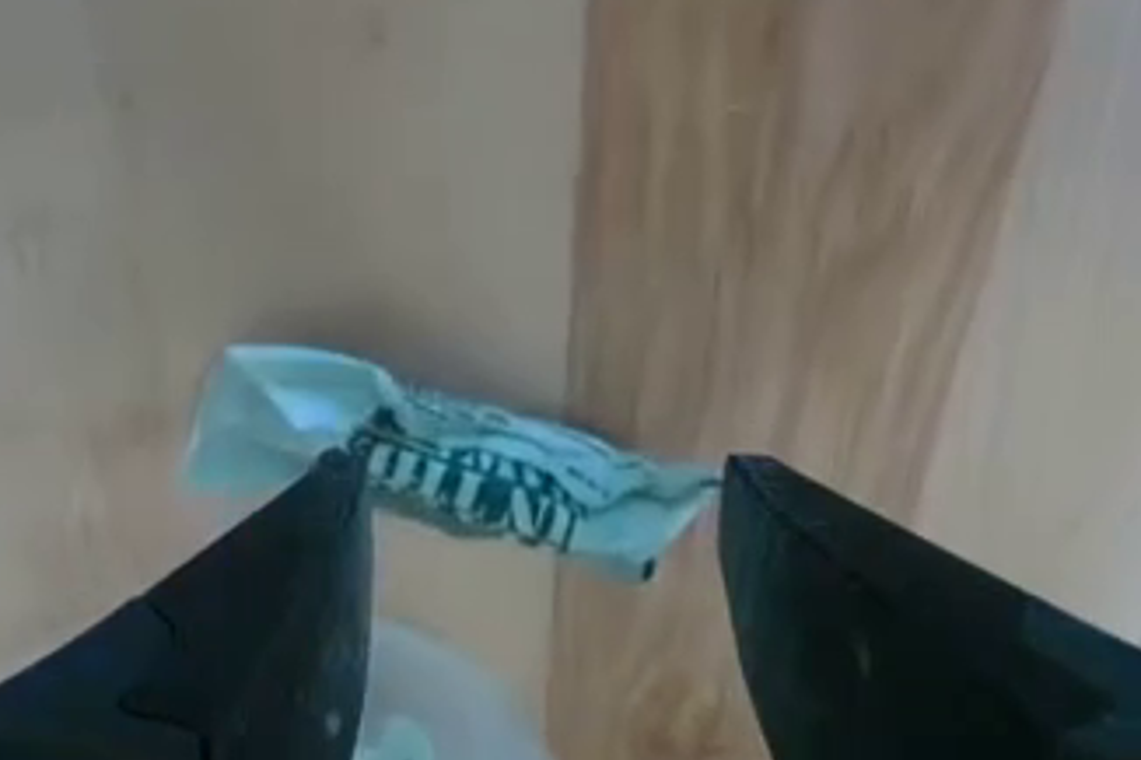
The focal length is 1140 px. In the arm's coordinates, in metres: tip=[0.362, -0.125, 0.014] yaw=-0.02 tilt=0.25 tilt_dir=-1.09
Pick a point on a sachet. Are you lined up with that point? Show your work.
Sachet: pixel (446, 474)
Going straight down, the gripper lands at: (532, 410)
Error right in the image: about -0.010 m
Error up in the image: about -0.005 m
Image right, in the arm's axes = (cos(yaw), sin(yaw)) = (cos(-0.02), sin(-0.02)) = (1.000, -0.020)
Image up, in the arm's axes = (-sin(yaw), cos(yaw)) = (0.020, 1.000)
Move = error right * image right + error up * image up = -0.010 * (1.000, -0.020) + (-0.005) * (0.020, 1.000) = (-0.010, -0.005) m
Goal = tip + move = (0.362, -0.125) + (-0.010, -0.005) = (0.352, -0.130) m
Distance to move = sqrt((-0.010)^2 + (-0.005)^2) = 0.011 m
Lined up (within 0.02 m)? 0.011 < 0.02, so yes
